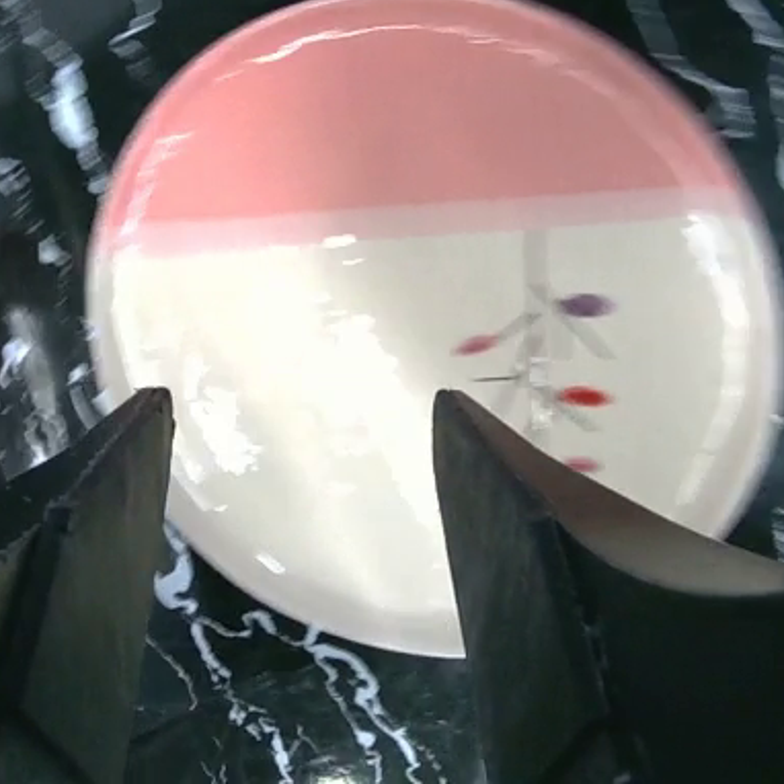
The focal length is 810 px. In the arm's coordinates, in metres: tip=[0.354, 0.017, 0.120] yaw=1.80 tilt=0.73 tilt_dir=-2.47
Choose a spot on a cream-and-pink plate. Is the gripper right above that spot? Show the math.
Cream-and-pink plate: pixel (395, 198)
Where the gripper would land: (426, 294)
Gap right in the image: about -0.010 m
Gap up in the image: about 0.028 m
Image right, in the arm's axes = (cos(yaw), sin(yaw)) = (cos(1.80), sin(1.80)) = (-0.227, 0.974)
Image up, in the arm's axes = (-sin(yaw), cos(yaw)) = (-0.974, -0.227)
Move = gap right * image right + gap up * image up = -0.010 * (-0.227, 0.974) + 0.028 * (-0.974, -0.227) = (-0.025, -0.016) m
New position = tip + move = (0.354, 0.017) + (-0.025, -0.016) = (0.329, 0.001) m
Length of the move = sqrt((-0.025)^2 + (-0.016)^2) = 0.030 m
Lined up (within 0.02 m)? 0.030 >= 0.02, so no
